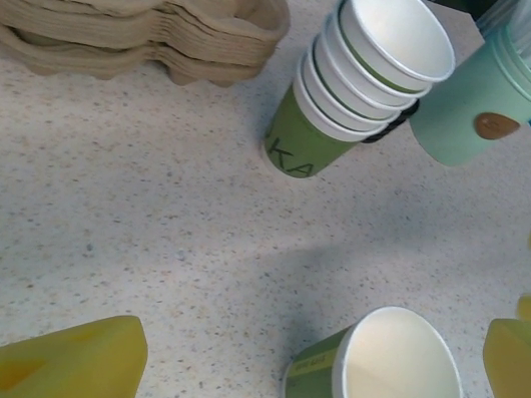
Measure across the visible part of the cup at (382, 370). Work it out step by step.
Real size ≈ 12.0 cm
Edge pixels: (287, 370), (457, 370)
Size in the image = 457 − 287 = 170 px
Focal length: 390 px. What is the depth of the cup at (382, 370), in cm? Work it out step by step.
Distance from the camera = focal length × real size / size in the image = 390 × 12.0 / 170 = 27.5 cm
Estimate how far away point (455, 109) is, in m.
0.465
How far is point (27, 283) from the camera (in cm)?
24.8
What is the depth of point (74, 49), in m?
0.271
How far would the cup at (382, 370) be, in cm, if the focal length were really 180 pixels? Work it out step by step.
Distance from the camera = focal length × real size / size in the image = 180 × 12.0 / 170 = 12.7 cm
